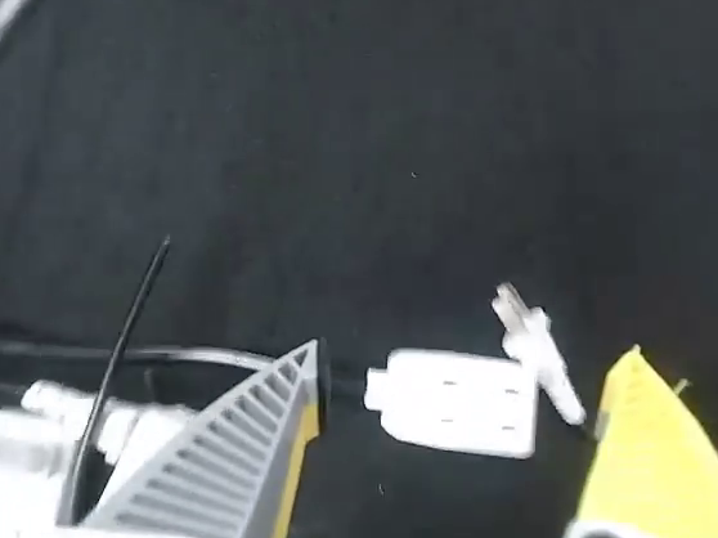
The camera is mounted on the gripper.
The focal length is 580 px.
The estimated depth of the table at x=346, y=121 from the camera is 22.6 centimetres.
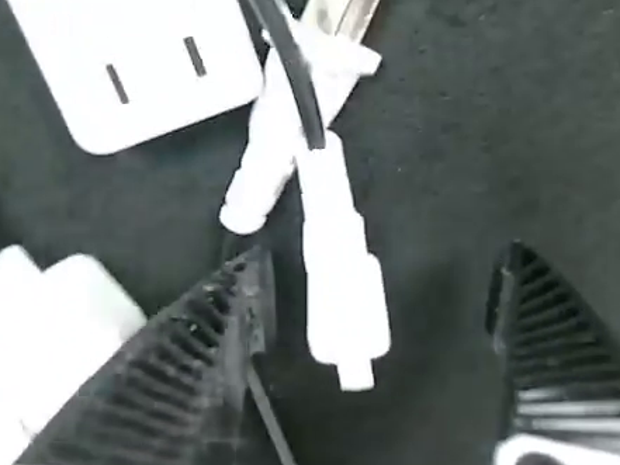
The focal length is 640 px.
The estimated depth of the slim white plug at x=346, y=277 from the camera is 12.1 centimetres.
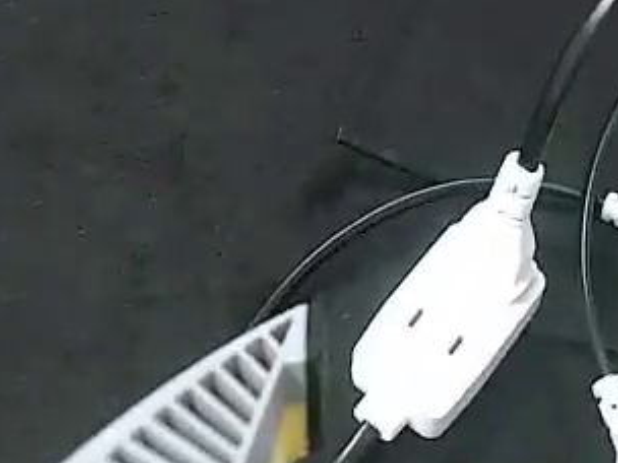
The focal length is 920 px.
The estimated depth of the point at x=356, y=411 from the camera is 23.0 centimetres.
